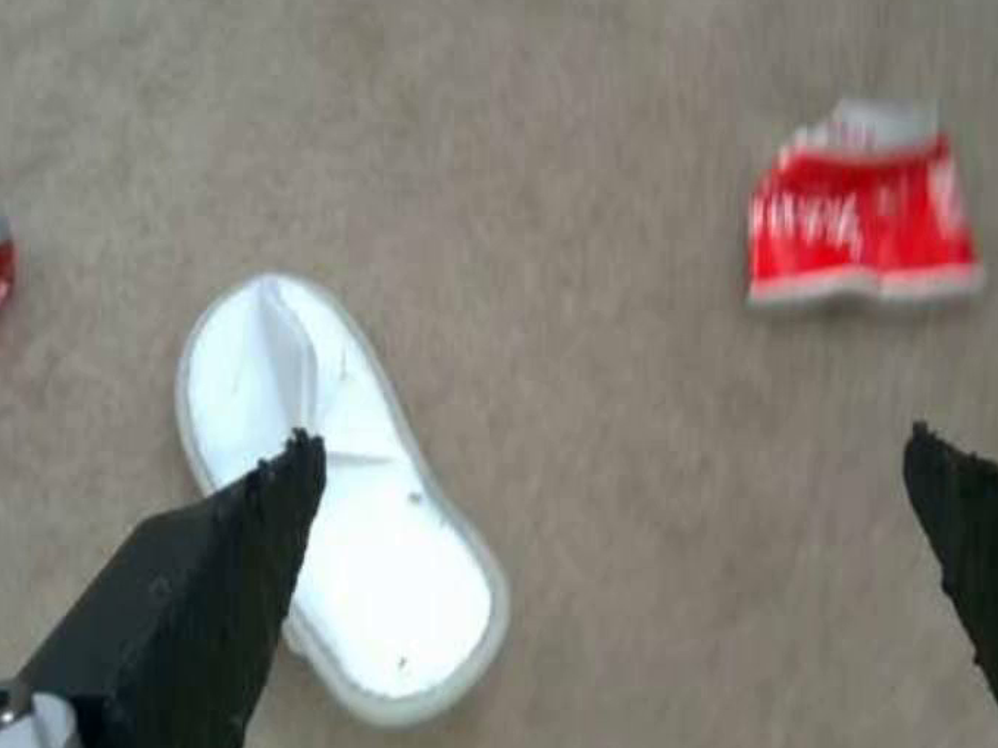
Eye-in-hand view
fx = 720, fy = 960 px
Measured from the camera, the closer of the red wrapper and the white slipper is the white slipper.
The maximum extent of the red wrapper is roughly 14.5 cm.
